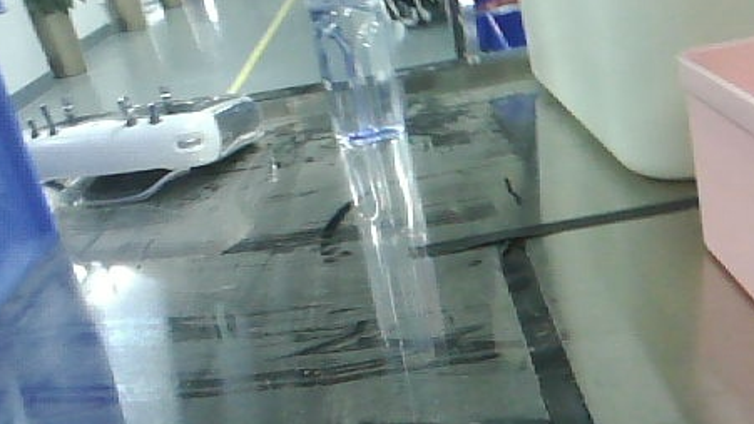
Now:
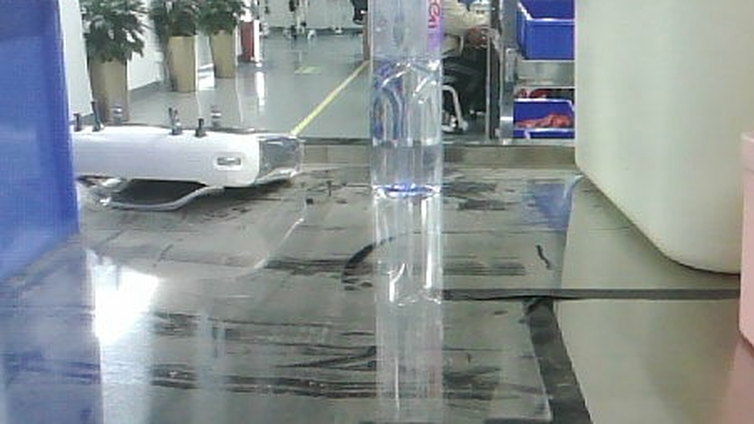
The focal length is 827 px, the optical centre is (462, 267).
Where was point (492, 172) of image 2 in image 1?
[452, 98]
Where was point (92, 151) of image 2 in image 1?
[54, 153]
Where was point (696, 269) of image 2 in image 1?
[660, 180]
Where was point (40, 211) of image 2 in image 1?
[16, 223]
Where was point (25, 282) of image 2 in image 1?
[21, 306]
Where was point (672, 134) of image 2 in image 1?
[619, 53]
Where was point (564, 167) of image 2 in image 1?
[523, 79]
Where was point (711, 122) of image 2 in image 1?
[654, 37]
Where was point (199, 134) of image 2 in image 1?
[154, 120]
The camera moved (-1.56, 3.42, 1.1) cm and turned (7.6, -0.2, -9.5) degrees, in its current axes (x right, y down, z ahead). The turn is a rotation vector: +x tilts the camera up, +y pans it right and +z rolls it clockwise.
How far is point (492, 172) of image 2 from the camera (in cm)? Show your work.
Same point in image 1: (452, 98)
Lens distortion: small
With the camera's turn undone = (452, 98) rotated by (-7.6, 0.2, 9.5) degrees = (474, 210)
Disparity in y = 210 - 172 = 38 px
Pixels from centre = 210 - 267 = -57 px
Depth = (focal length * move down - pixels from centre * move ahead) / disparity = (827 * 3.42 - (-57) * 1.1) / 38 = (2828.34 - (-62.7)) / 38 = 2891.04 / 38 = 76.1 cm
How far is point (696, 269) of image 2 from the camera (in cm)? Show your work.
Same point in image 1: (660, 180)
Lens distortion: small
With the camera's turn undone = (660, 180) rotated by (-7.6, 0.2, 9.5) degrees = (665, 324)
Disparity in y = 324 - 269 = 55 px
Pixels from centre = 324 - 267 = 57 px
Depth = (focal length * move down - pixels from centre * move ahead) / disparity = (827 * 3.42 - 57 * 1.1) / 55 = (2828.34 - 62.7) / 55 = 2765.64 / 55 = 50.3 cm
